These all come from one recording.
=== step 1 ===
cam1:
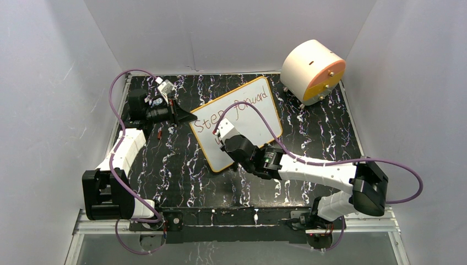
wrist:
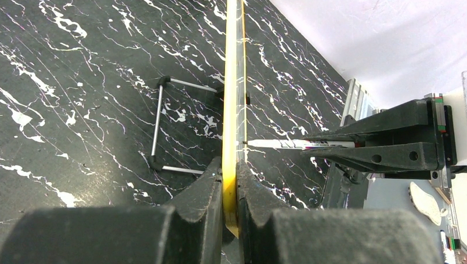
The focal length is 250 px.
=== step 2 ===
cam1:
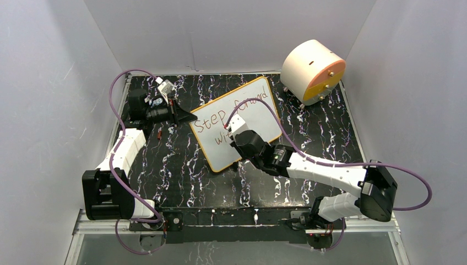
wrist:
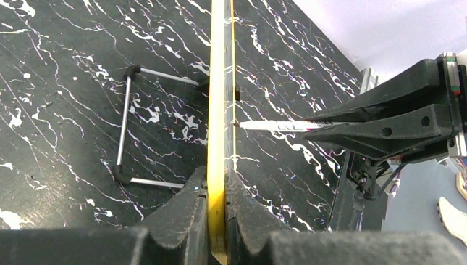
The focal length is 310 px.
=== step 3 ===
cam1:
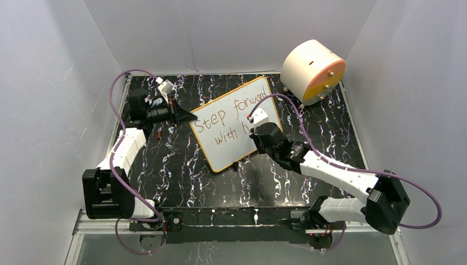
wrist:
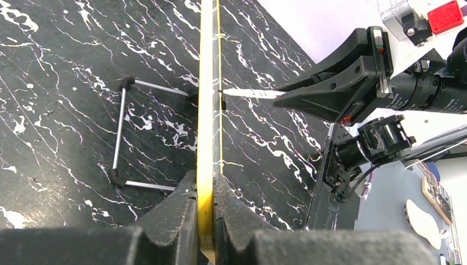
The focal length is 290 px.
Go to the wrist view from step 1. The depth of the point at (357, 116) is 29.2 inches.
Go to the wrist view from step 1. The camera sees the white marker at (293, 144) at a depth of 11.0 inches.
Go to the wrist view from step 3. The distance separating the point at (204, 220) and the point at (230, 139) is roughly 14.6 inches.
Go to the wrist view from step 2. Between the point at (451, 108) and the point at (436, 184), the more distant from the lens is the point at (436, 184).
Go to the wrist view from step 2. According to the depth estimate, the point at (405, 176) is 28.5 inches from the camera.
